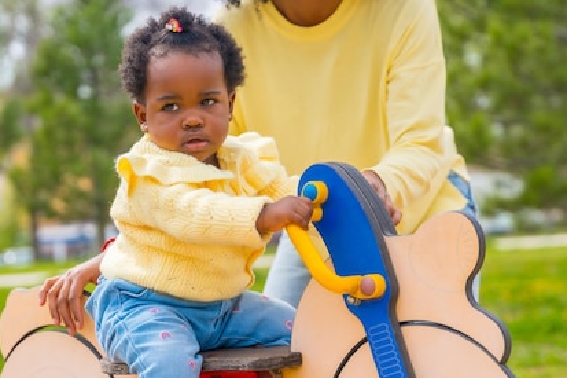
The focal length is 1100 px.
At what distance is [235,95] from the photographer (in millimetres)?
2618

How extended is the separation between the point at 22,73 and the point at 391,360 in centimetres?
2662

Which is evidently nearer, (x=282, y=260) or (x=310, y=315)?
(x=310, y=315)

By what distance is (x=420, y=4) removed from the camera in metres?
2.72

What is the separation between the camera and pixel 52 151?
37.8ft

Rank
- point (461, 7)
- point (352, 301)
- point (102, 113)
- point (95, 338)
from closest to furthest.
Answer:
point (352, 301), point (95, 338), point (461, 7), point (102, 113)

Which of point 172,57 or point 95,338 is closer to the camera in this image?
point 172,57

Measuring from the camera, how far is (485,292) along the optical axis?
10.7 meters

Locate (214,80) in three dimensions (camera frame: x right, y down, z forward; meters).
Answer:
(-0.14, -0.23, 2.31)

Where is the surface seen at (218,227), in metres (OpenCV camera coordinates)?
(-0.13, 0.08, 2.18)

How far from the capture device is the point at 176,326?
7.58ft

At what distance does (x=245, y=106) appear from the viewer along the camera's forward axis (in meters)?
2.90

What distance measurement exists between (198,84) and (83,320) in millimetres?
794

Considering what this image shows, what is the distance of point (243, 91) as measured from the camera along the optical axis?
9.50 ft

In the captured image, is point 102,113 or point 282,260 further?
point 102,113

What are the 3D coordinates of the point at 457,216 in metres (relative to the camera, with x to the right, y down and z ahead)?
(0.34, 0.05, 2.13)

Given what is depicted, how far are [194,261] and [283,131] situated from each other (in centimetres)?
62

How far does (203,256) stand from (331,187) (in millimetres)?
325

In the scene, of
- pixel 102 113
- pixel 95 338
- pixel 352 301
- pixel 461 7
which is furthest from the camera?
pixel 102 113

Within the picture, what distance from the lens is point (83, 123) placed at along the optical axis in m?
11.3

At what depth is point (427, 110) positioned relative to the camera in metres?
2.60

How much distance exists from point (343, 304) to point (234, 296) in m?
0.27

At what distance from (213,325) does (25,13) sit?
2499 centimetres
